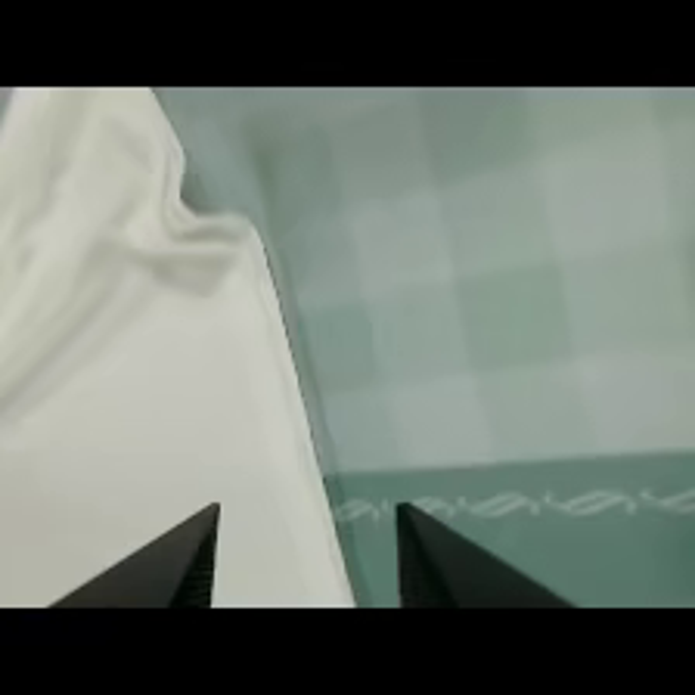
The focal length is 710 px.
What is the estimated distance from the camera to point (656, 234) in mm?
235

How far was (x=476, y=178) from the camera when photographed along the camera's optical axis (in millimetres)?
261

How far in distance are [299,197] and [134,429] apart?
163 millimetres

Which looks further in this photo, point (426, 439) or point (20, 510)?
point (20, 510)

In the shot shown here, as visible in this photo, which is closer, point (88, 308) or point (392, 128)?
point (392, 128)

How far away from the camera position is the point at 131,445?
0.393 meters

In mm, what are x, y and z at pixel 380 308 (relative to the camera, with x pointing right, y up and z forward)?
(32, 32, 294)

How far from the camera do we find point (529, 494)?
0.280 m

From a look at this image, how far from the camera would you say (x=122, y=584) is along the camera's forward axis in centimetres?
13.9

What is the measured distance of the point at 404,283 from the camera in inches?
11.24

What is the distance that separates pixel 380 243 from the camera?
0.943ft

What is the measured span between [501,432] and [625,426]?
0.045 metres

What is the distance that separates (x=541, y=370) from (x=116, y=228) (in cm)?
21.6

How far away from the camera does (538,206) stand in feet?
0.829

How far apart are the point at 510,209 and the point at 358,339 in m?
0.081

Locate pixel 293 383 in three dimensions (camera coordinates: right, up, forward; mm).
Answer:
(-4, 1, 326)

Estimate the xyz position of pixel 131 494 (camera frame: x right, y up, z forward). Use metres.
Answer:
(-0.097, -0.062, 0.405)

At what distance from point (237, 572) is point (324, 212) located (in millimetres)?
195

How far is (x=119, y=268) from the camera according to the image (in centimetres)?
36.3

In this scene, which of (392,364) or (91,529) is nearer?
(392,364)

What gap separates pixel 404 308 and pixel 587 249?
0.237ft
